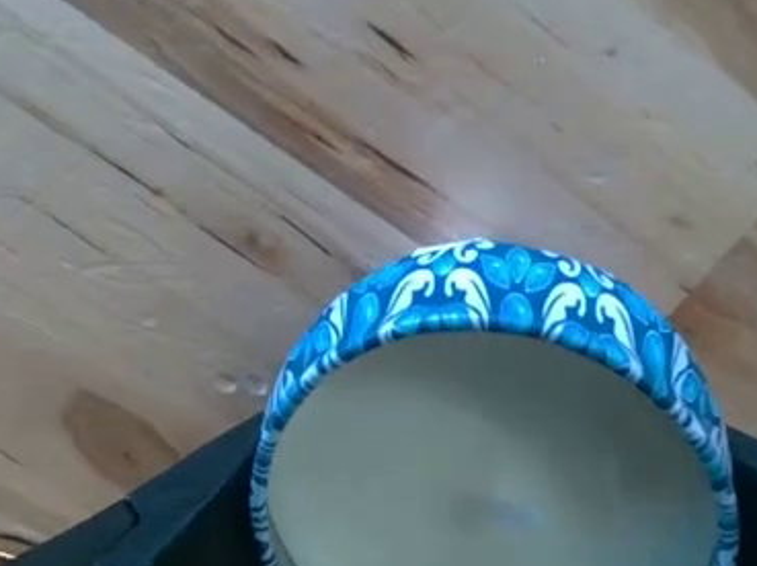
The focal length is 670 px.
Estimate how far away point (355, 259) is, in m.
0.105
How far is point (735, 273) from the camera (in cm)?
10.0
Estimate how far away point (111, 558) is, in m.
0.061
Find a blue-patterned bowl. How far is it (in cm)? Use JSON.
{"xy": [493, 466], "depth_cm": 9.3}
